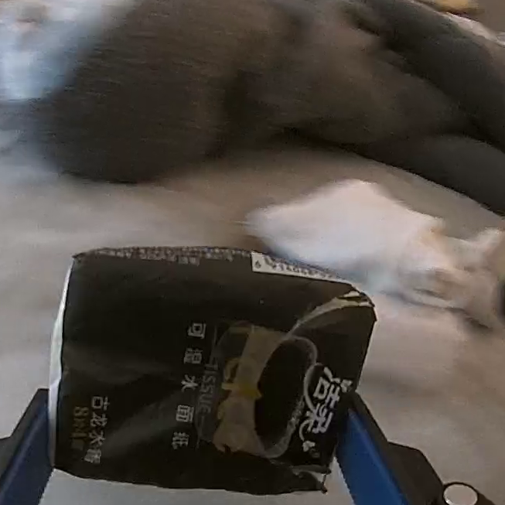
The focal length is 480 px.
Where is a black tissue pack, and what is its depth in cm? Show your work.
Location: (206, 369)
Opposite edges: (52, 358), (358, 379)
Apparent size = sqrt((358 - 52)^2 + (379 - 358)^2) = 307 px
Real size: about 7.2 cm
Depth = focal length * real size / apparent size = 480 * 7.2 / 307 = 11.3 cm
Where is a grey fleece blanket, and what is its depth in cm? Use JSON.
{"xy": [138, 75], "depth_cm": 23.9}
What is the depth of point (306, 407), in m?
0.106
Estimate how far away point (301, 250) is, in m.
0.227
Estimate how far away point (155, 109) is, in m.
0.255
